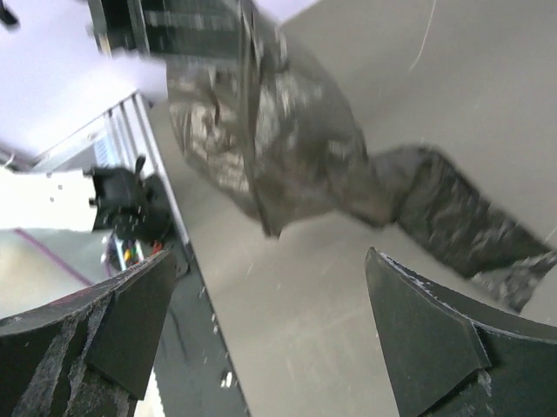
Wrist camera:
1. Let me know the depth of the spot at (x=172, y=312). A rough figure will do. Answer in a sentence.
I'd say 51 cm.
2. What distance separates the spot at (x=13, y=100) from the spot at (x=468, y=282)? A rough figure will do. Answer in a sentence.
It's about 78 cm.
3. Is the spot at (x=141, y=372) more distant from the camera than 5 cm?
Yes
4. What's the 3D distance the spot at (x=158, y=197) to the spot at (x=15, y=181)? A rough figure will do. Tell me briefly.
About 22 cm.
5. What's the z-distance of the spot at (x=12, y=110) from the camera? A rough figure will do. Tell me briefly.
61 cm from the camera.
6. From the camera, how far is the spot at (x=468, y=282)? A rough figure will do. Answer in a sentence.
It's roughly 40 cm from the lens.
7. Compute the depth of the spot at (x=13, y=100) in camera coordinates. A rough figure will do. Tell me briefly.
60 cm.
